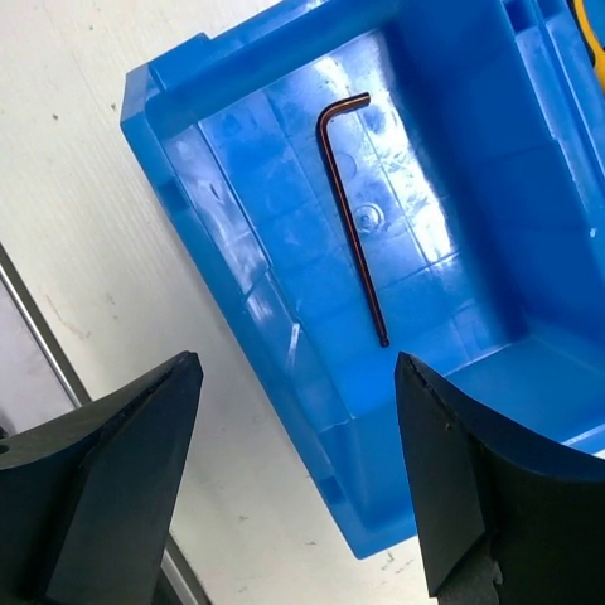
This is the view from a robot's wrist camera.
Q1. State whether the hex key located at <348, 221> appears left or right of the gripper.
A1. Going by the photo, right.

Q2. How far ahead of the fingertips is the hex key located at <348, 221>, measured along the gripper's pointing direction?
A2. 14 cm along the approach axis.

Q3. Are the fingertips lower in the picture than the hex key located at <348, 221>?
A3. Yes.

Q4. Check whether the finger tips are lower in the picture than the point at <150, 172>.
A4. Yes.

